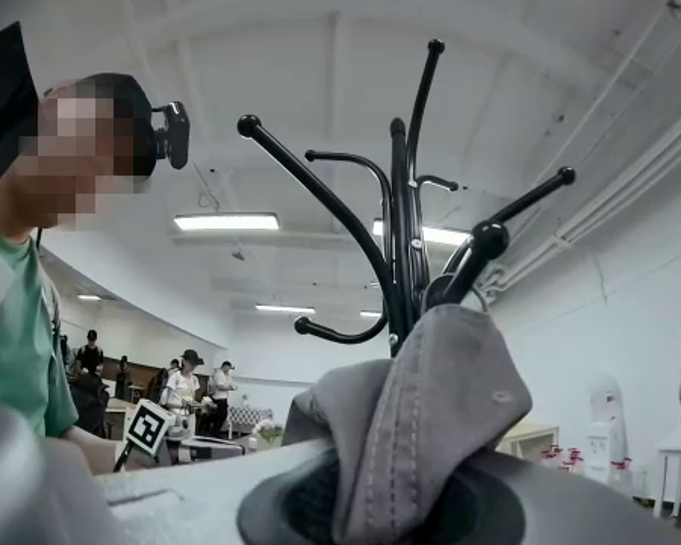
<question>Find a coat rack and give the pixel. Return JSON.</question>
<answer>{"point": [401, 220]}</answer>
<question>i need the depth for point (560, 308)
In meters, please. Return JSON.</question>
<answer>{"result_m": 2.06}</answer>
<question>Checking: how far is point (566, 297) from my camera right now? In meters, please. Return JSON.</question>
<answer>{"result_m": 1.98}</answer>
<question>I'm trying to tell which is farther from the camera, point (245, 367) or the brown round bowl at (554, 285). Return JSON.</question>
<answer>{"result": null}</answer>
